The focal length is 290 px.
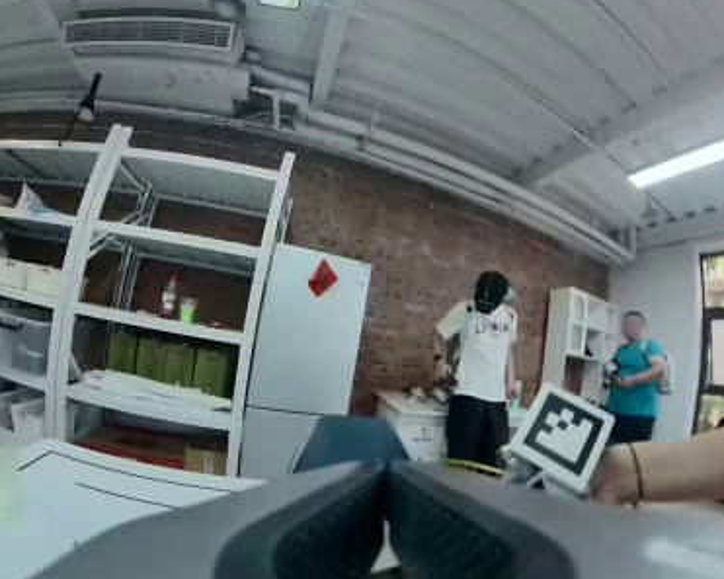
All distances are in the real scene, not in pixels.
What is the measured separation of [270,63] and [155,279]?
1.735 metres

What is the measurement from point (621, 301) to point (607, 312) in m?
0.616

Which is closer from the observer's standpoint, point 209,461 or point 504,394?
point 209,461

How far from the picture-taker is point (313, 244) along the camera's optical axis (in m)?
2.157

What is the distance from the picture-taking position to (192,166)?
55.41 inches

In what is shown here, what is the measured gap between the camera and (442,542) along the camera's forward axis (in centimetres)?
6.5

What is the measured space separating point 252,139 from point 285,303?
59.40 inches

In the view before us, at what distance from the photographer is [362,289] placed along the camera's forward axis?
5.130 ft

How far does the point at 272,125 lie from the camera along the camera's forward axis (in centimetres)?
199.2

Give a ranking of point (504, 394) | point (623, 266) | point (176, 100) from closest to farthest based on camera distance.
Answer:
point (504, 394) < point (176, 100) < point (623, 266)

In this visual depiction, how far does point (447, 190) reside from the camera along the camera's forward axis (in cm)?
253.7

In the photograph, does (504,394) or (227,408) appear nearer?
(227,408)

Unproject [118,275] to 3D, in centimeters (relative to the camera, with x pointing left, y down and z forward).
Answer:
(165.8, -12.3, 170.2)

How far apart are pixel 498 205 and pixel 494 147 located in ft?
1.701

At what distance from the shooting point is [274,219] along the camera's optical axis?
4.767 feet

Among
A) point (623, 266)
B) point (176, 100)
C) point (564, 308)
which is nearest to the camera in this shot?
point (176, 100)

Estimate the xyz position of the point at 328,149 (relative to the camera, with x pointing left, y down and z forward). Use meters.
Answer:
(0.269, -1.128, 2.262)

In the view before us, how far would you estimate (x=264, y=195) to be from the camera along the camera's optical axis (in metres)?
1.737

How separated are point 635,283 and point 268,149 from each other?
13.837 feet

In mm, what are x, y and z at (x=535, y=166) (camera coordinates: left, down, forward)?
(-1528, -1128, 2311)

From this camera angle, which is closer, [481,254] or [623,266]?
[481,254]

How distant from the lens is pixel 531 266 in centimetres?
273.0

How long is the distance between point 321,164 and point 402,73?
0.907m
